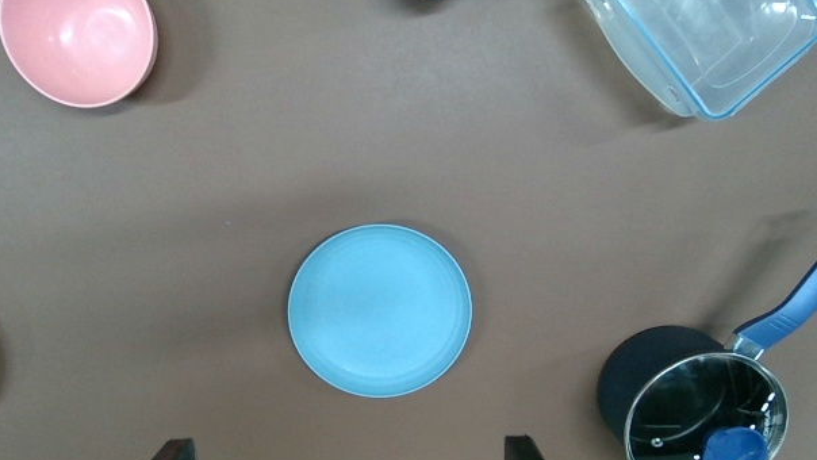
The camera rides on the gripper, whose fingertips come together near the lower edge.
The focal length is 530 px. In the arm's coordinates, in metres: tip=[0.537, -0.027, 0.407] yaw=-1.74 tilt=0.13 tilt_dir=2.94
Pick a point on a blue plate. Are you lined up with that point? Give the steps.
Blue plate: at (378, 311)
Where the gripper would land: (375, 217)
Gap right in the picture ≈ 0.001 m
Gap up in the picture ≈ -0.108 m
Picture right, in the arm's axes = (cos(yaw), sin(yaw)) = (cos(-1.74), sin(-1.74)) = (-0.168, -0.986)
Picture up, in the arm's axes = (-sin(yaw), cos(yaw)) = (0.986, -0.168)
Move = gap right · picture right + gap up · picture up = 0.001 · (-0.168, -0.986) + (-0.108) · (0.986, -0.168) = (-0.107, 0.017) m
New position = tip + move = (0.537, -0.027) + (-0.107, 0.017) = (0.430, -0.010) m
Distance to move = √((-0.107)² + 0.017²) = 0.108 m
Lined up (within 0.02 m)? 0.108 ≥ 0.02, so no
